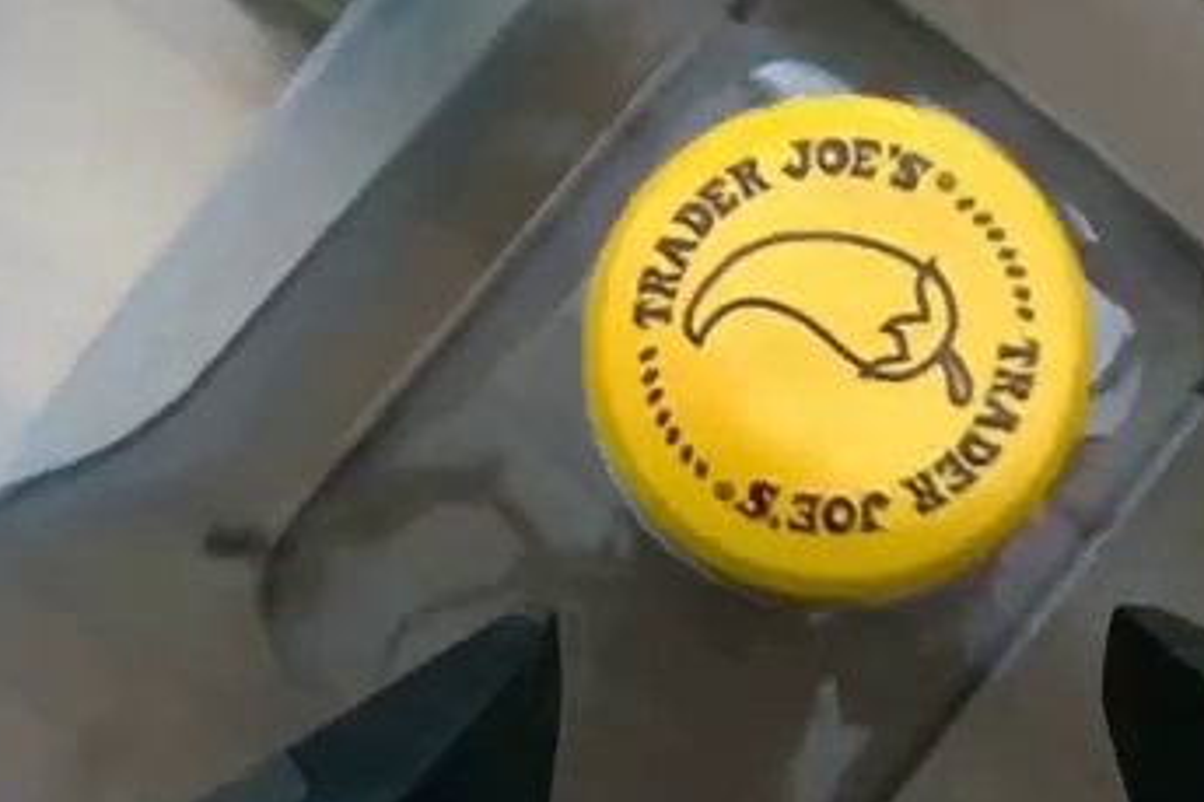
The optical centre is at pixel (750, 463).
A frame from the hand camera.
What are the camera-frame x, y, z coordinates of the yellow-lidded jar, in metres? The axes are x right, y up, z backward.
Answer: (0.008, 0.010, -0.109)
